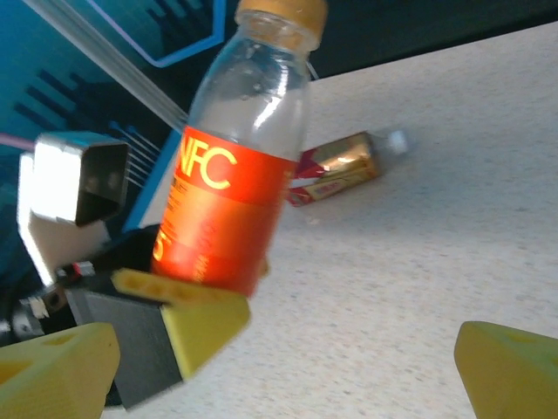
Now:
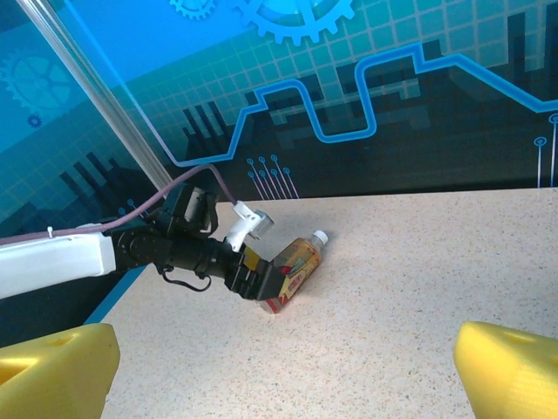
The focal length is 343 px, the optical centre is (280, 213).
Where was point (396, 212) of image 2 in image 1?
[461, 72]
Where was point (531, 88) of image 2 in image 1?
out of view
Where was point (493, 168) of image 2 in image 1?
out of view
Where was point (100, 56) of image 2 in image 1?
out of view
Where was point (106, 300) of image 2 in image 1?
hidden
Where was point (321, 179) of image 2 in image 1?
[345, 45]
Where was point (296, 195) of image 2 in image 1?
[314, 76]
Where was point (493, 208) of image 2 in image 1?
out of view
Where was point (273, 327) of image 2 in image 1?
[316, 253]
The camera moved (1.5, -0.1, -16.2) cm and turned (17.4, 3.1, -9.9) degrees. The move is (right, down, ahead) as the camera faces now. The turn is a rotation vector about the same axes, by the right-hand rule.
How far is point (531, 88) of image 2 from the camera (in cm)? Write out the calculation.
In image 1: out of view, so can't triangulate
Depth: about 51.8 cm
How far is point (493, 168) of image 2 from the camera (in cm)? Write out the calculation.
In image 1: out of view, so can't triangulate
Depth: about 62.3 cm
